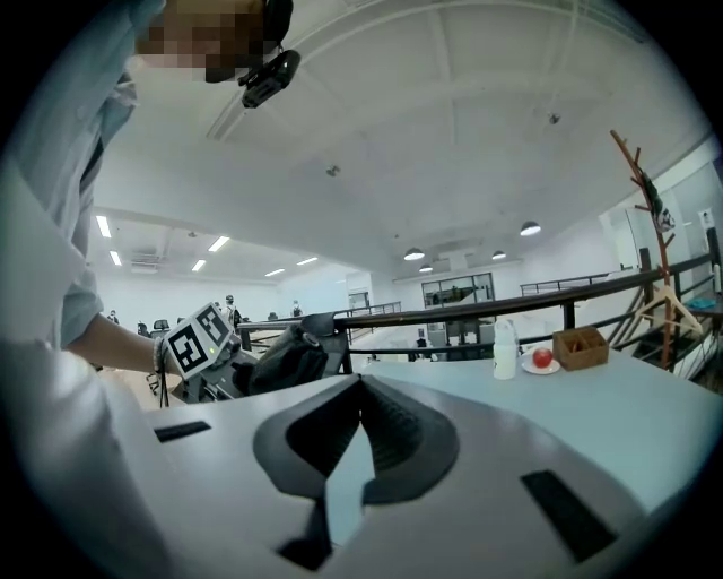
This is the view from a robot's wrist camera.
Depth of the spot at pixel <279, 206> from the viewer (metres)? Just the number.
2.378

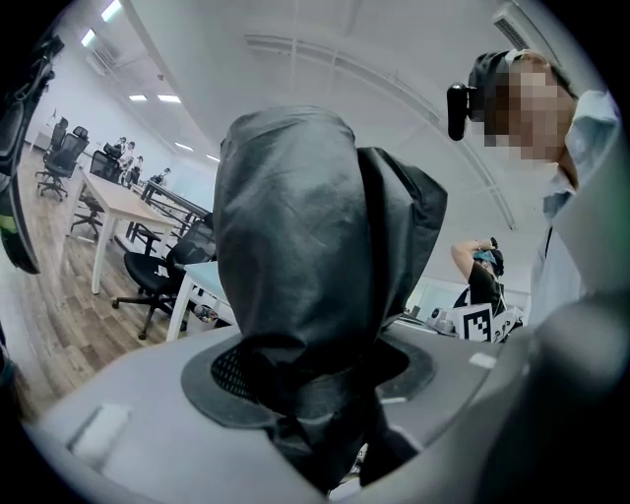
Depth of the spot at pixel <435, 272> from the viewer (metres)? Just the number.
4.149

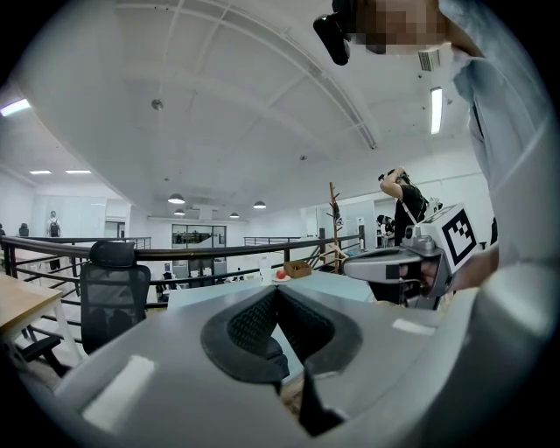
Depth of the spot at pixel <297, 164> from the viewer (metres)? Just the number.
4.447

